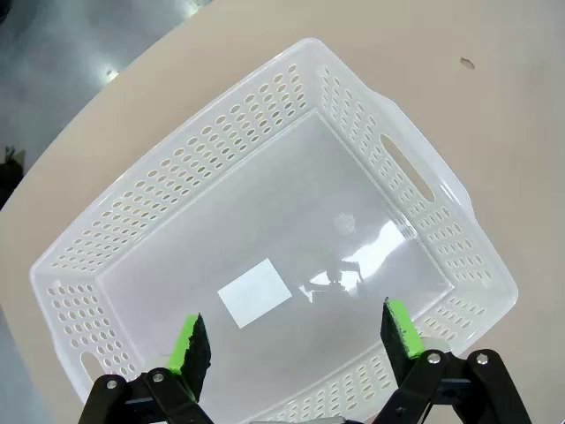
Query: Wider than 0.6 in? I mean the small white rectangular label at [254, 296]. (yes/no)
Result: Yes.
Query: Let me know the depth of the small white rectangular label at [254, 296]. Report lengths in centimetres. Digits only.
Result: 24.5
